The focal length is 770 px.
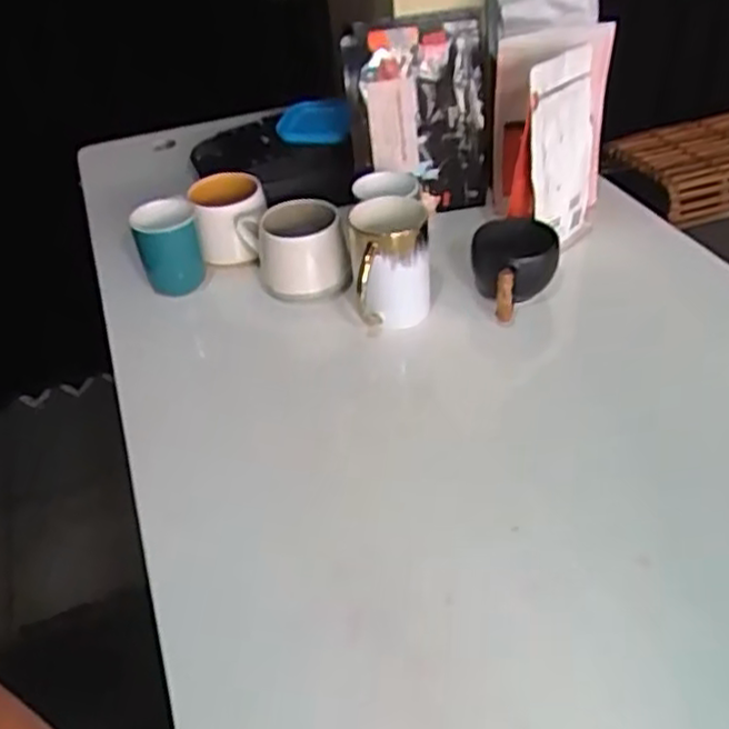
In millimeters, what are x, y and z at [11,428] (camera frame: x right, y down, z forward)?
(-862, 156, 1872)

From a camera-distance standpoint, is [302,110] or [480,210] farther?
[302,110]

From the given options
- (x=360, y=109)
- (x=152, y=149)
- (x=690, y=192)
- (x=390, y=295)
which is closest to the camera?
(x=390, y=295)

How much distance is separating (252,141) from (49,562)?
3.960 ft

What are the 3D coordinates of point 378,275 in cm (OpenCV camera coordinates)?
(1.2, -7.9, 67.4)

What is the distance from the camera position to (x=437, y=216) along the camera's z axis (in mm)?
893

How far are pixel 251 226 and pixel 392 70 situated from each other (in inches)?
9.52

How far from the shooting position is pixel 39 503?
1.776 metres

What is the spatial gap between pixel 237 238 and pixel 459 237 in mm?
254

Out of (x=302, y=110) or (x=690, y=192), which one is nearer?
(x=302, y=110)

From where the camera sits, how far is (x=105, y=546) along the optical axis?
1.675 meters

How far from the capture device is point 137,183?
1060mm

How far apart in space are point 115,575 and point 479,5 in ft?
4.442

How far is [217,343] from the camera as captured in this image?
0.929 metres

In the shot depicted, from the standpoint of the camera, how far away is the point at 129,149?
3.506ft

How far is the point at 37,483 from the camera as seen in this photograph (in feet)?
5.873

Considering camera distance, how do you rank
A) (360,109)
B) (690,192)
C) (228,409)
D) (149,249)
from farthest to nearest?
(690,192) > (228,409) > (360,109) > (149,249)

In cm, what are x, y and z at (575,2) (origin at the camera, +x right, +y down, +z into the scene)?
(20.4, -35.0, 74.2)

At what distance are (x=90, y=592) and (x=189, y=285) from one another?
110.1 centimetres

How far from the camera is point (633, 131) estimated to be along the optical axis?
220.7 cm

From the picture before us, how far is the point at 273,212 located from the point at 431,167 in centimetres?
19.6

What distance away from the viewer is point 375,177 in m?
0.785

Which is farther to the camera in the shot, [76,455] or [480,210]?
[76,455]
